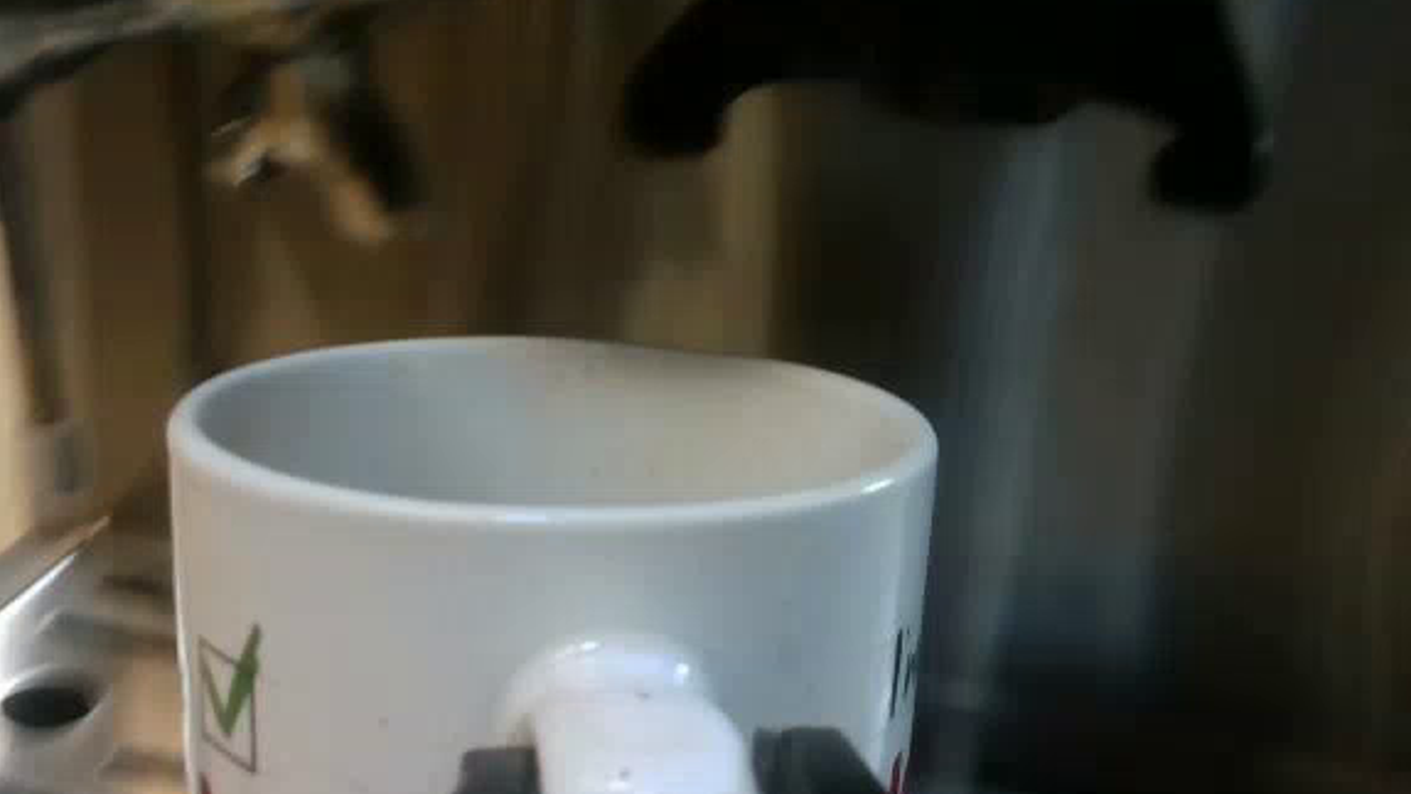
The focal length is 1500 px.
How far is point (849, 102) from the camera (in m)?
0.246
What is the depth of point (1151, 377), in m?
0.255
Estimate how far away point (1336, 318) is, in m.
0.243
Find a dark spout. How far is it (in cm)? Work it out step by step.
Location: (945, 35)
Edge pixels: (652, 43), (1246, 66)
Apparent span = sqrt((1246 - 652)^2 + (66 - 43)^2) = 594 px
Actual span: about 7.7 cm
Distance from the camera = focal length * actual span / apparent span = 1500 * 7.7 / 594 = 19.4 cm
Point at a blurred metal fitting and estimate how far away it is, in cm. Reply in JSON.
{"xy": [306, 109], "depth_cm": 22.2}
